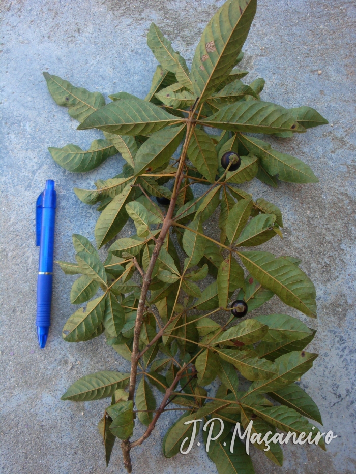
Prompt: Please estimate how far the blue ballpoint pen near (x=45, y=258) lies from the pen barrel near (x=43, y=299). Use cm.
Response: 3.4 cm

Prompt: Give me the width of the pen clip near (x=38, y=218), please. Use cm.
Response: Just about 0.5 cm.

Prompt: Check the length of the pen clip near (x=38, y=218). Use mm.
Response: It measures roughly 47 mm.

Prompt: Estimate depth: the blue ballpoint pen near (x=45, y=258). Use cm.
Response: The blue ballpoint pen near (x=45, y=258) sits about 41.1 cm away.

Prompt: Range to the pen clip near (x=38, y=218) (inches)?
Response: 16.5 in, roughly.

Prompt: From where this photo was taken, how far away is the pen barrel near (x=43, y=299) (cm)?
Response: Roughly 40.6 cm from the viewpoint.

